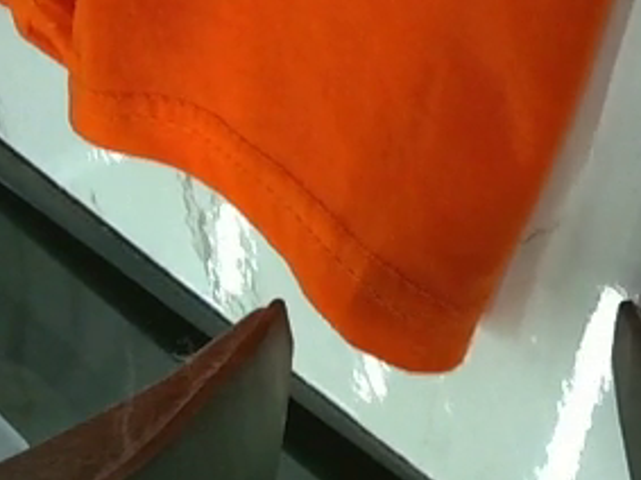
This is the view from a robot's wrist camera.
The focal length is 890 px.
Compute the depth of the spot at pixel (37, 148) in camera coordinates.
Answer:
28.3 cm
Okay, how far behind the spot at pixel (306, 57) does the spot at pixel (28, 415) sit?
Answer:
20.9 cm
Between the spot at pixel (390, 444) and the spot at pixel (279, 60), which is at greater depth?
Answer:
The spot at pixel (390, 444)
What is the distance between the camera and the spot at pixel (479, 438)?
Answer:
18.8 cm
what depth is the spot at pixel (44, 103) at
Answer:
26.8 cm
